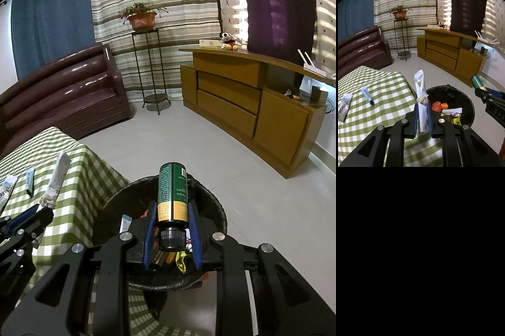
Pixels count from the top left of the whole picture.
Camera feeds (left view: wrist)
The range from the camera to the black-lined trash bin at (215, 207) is 0.257 meters.
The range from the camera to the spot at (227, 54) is 0.743 meters.
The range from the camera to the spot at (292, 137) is 0.670 meters.
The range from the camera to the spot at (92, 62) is 1.521 meters.
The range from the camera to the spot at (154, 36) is 1.327 meters.
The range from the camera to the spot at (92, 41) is 1.427 meters.
